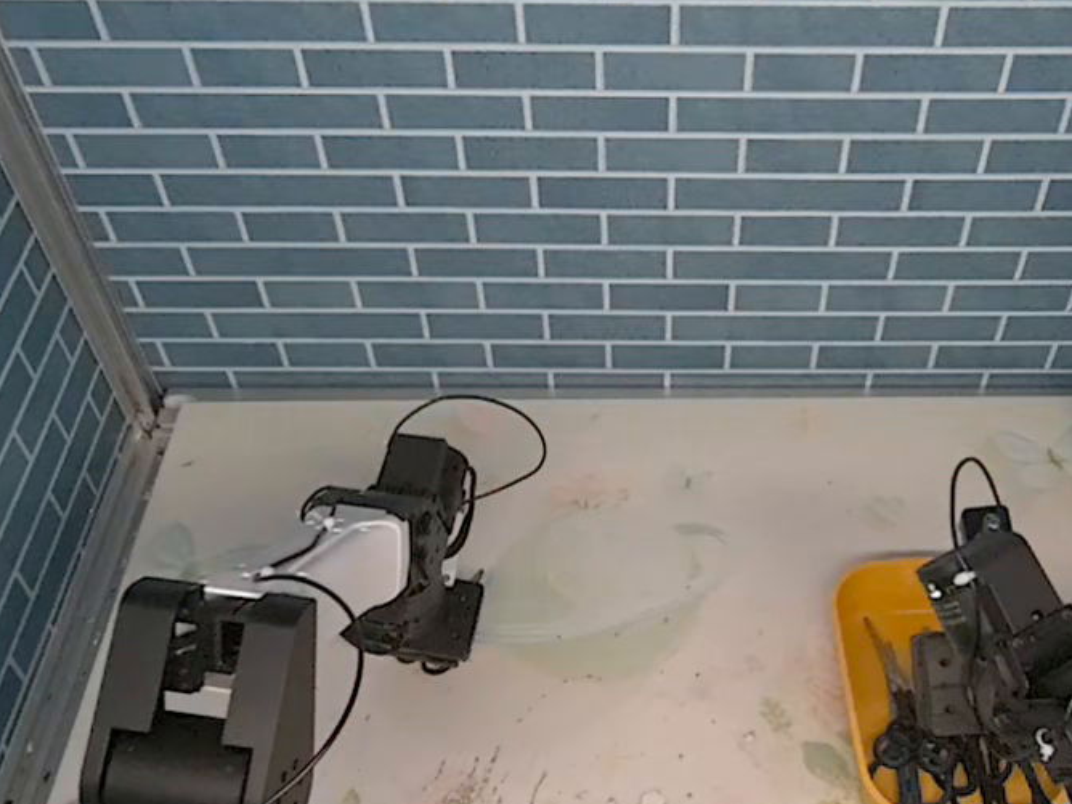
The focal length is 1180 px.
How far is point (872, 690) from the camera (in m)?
0.959
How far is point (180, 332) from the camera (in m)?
1.209
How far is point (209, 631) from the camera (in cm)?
60.0
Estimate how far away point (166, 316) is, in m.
1.202
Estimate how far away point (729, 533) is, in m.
1.125
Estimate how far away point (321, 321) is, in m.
1.200
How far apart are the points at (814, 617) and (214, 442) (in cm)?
62.7
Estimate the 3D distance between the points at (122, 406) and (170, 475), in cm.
13.0
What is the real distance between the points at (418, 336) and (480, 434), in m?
0.121
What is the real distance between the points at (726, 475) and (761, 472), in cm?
3.5
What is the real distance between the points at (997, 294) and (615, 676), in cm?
54.0
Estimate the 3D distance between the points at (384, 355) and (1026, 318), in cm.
66.4
